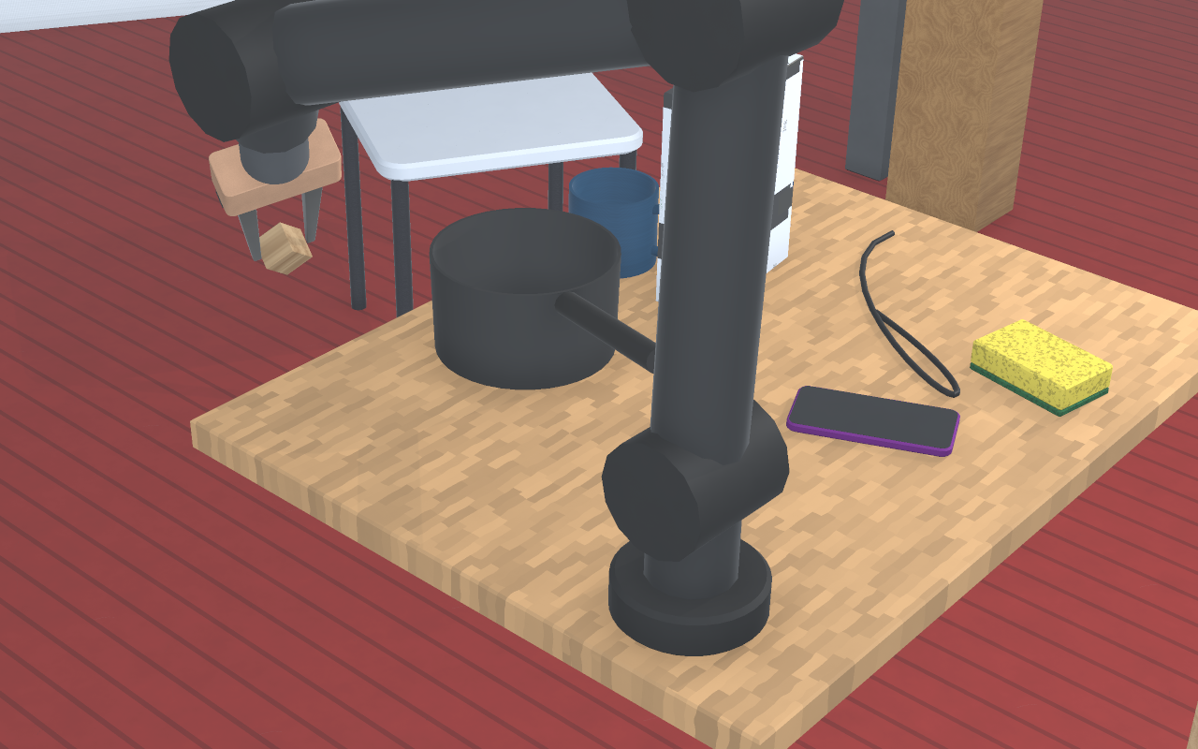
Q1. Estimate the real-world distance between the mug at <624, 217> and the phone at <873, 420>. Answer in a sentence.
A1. A string stretched from the mug at <624, 217> to the phone at <873, 420> would measure 0.34 m.

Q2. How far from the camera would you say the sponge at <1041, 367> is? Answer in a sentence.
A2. Along the camera's viewing axis, the sponge at <1041, 367> is 1.64 m out.

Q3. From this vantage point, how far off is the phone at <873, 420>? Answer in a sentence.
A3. Relative to the camera, the phone at <873, 420> sits at a depth of 1.60 m.

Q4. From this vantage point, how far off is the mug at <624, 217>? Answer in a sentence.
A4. The scene depth at the mug at <624, 217> is 1.79 m.

